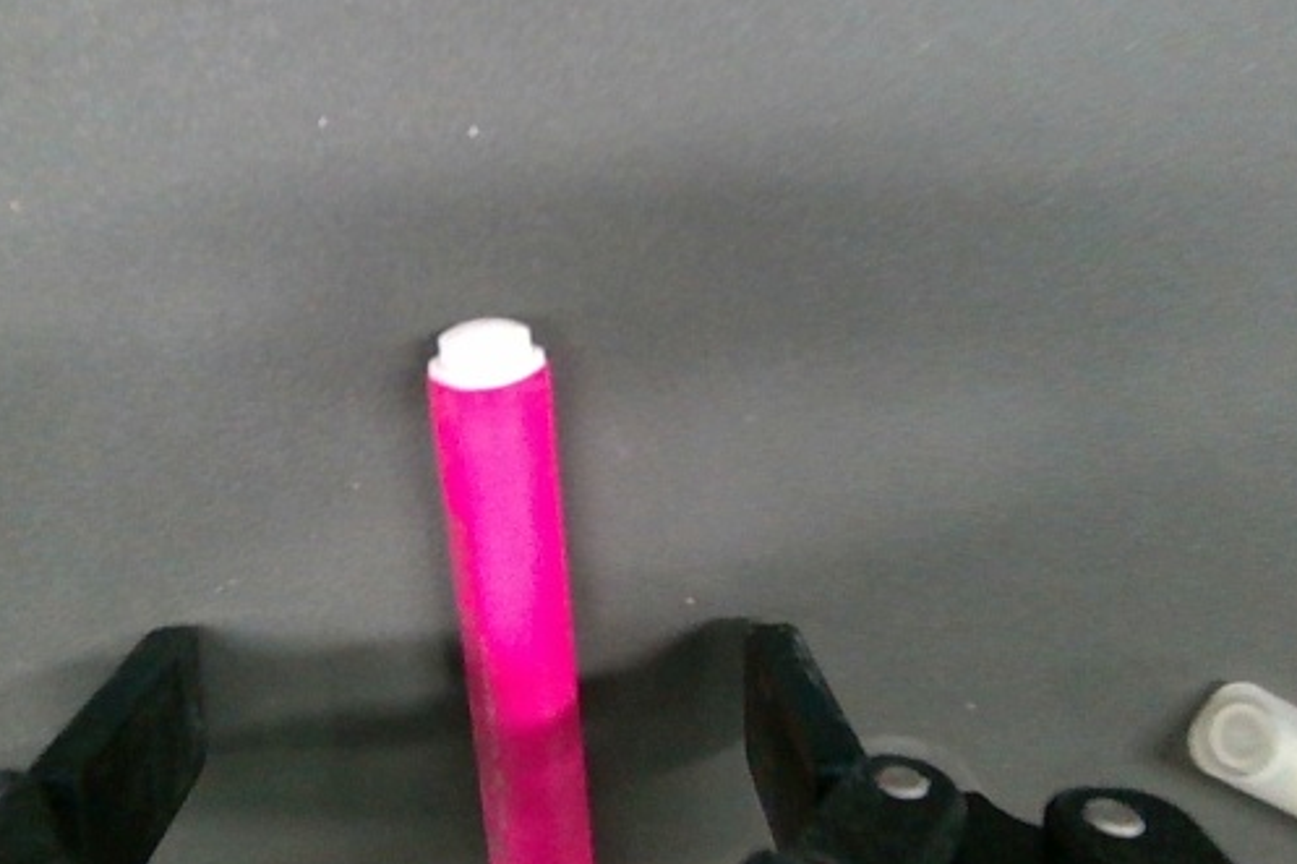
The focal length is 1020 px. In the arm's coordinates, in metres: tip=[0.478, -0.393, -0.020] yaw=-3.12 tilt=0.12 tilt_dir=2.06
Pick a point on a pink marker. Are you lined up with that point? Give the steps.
Pink marker: at (489, 374)
Spot straight below the gripper: (477, 701)
Offset right in the picture ≈ 0.004 m
Offset up in the picture ≈ 0.061 m
Picture right, in the arm's axes = (cos(yaw), sin(yaw)) = (cos(-3.12), sin(-3.12)) = (-1.000, -0.022)
Picture up, in the arm's axes = (-sin(yaw), cos(yaw)) = (0.022, -1.000)
Move = offset right × picture right + offset up × picture up = 0.004 × (-1.000, -0.022) + 0.061 × (0.022, -1.000) = (-0.003, -0.061) m
New position = tip + move = (0.478, -0.393) + (-0.003, -0.061) = (0.475, -0.454) m
Length of the move = √((-0.003)² + (-0.061)²) = 0.061 m
Lined up (within 0.02 m)? 0.061 ≥ 0.02, so no
